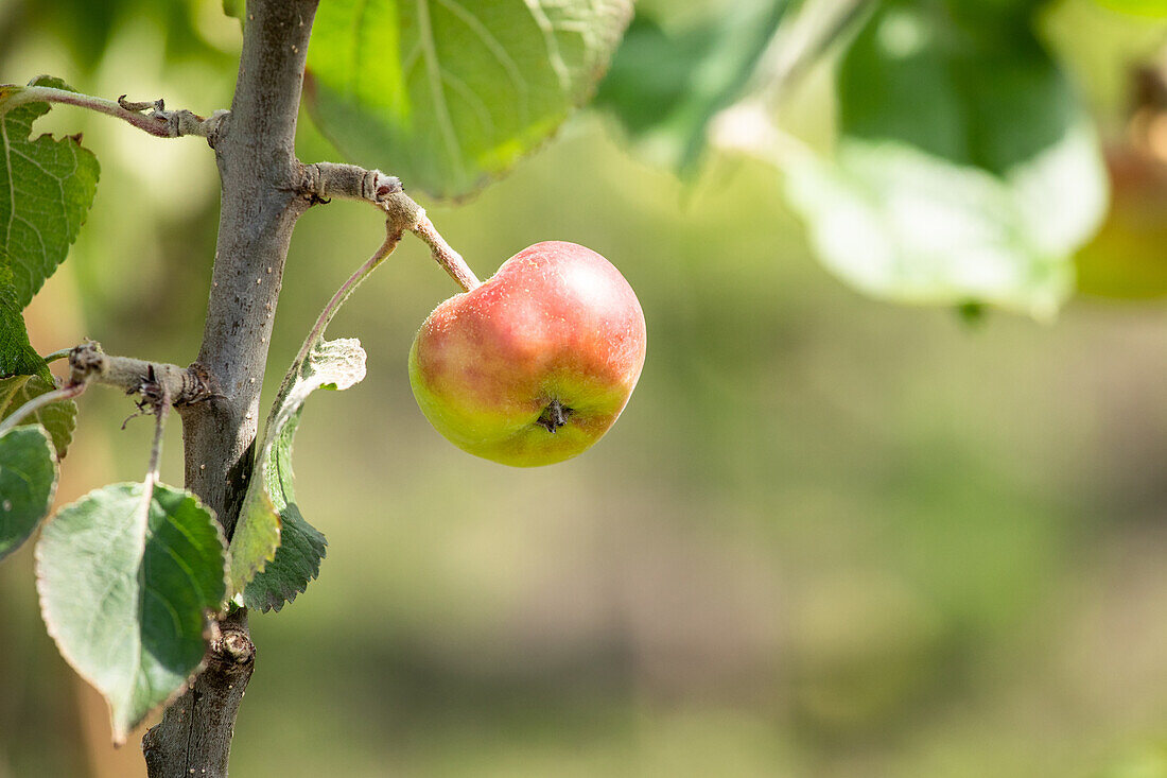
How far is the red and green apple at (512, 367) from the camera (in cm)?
214.1
